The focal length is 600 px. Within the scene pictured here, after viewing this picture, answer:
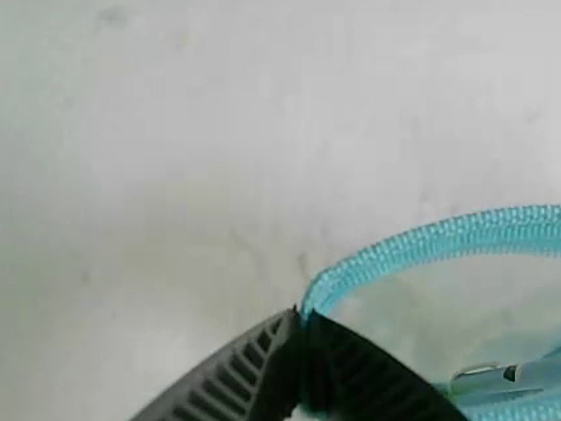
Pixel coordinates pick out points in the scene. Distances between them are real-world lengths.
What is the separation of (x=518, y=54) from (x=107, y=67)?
216 millimetres

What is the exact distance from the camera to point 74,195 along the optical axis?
0.310 meters

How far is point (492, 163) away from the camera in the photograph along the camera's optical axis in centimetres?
30.0

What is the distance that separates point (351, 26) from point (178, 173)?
11.9 cm

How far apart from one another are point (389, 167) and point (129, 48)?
0.150m

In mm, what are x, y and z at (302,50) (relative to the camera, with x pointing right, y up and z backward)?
(12, 84, -313)

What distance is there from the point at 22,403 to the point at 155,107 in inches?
6.20

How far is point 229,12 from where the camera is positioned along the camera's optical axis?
1.044ft

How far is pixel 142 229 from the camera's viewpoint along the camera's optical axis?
1.004ft

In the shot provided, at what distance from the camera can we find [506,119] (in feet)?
0.992

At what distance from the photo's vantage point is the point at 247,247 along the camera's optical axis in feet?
0.989

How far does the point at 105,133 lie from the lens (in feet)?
1.028

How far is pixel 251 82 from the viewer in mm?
313

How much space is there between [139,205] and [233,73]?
0.275 feet

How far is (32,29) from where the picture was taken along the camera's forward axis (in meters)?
0.322

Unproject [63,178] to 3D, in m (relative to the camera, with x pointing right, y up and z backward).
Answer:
(-0.110, 0.016, -0.312)

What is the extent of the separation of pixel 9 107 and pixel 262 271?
15.6 cm

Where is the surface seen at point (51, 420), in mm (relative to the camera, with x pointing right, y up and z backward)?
(-108, -100, -296)
